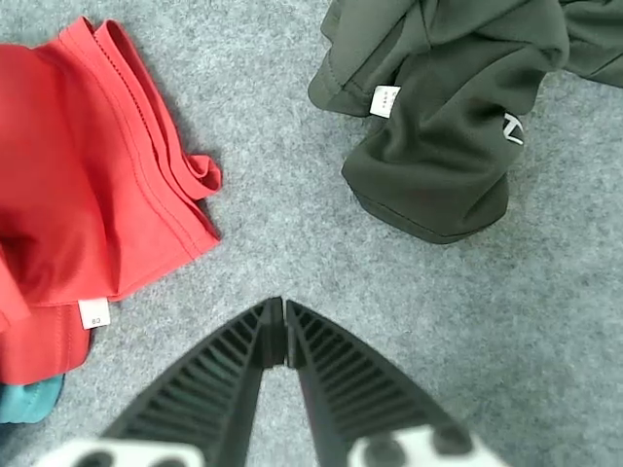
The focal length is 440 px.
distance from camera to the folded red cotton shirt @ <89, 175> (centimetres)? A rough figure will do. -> 24 centimetres
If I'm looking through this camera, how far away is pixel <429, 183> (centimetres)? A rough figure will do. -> 21 centimetres
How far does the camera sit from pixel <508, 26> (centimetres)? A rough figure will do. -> 20 centimetres
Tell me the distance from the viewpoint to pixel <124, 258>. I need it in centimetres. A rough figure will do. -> 25 centimetres
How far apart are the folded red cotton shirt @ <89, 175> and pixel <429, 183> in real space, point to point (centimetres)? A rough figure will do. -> 18 centimetres
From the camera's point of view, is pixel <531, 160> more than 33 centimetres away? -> No
